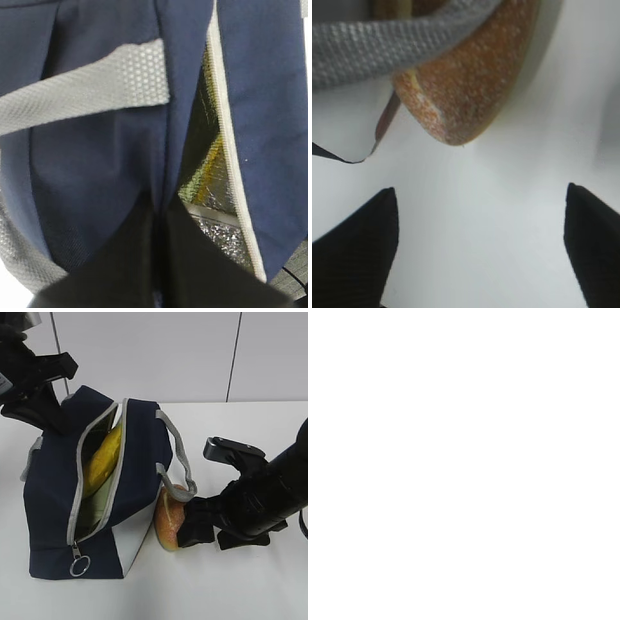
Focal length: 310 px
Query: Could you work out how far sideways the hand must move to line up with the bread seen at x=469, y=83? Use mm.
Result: Left 4 mm.
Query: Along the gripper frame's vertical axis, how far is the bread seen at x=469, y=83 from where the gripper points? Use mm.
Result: Up 44 mm.
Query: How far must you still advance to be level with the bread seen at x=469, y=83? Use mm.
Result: 18 mm.
